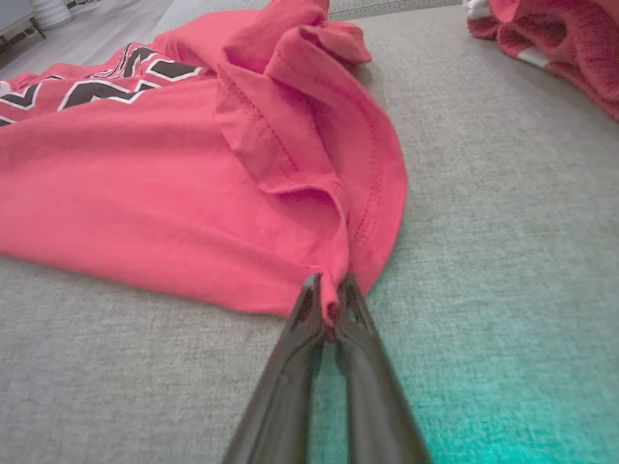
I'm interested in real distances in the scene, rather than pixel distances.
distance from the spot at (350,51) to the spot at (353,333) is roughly 14.4 cm
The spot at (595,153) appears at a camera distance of 11.8 cm.
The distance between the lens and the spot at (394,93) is 16.5 cm.
